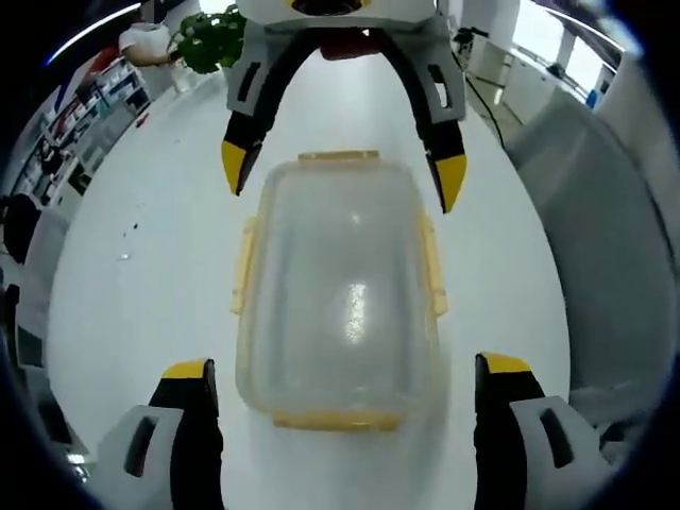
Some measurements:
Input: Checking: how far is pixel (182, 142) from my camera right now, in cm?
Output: I'd say 31.9 centimeters.
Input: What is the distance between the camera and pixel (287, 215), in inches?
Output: Looks like 8.9 inches.
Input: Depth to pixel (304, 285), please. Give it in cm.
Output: It's about 19.3 centimeters away.
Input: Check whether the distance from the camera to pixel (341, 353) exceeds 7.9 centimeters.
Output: yes
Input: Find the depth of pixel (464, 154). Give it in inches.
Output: Maybe 4.6 inches.
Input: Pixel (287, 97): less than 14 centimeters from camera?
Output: no
